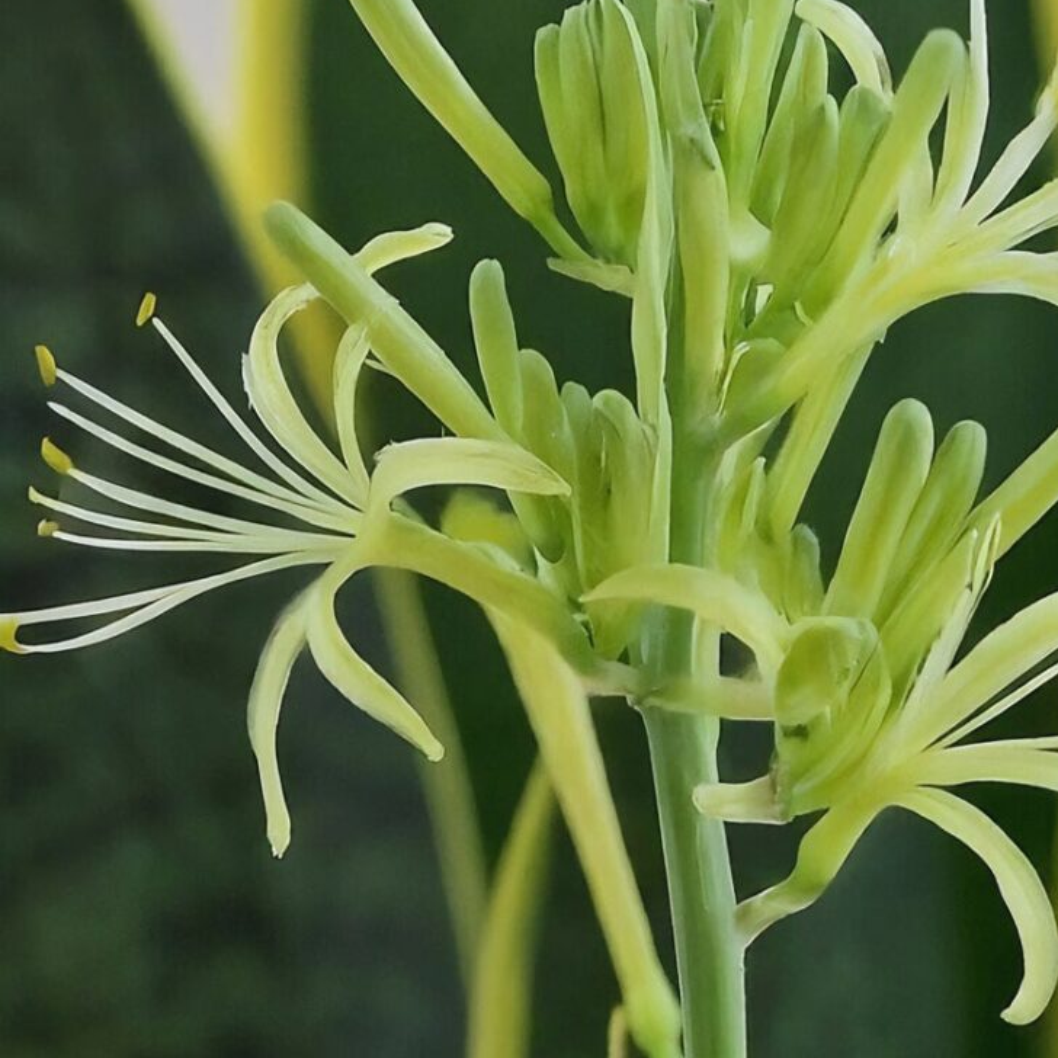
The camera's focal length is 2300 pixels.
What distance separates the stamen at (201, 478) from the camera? The depth is 136 mm.
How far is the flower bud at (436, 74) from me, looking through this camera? Around 127 mm.
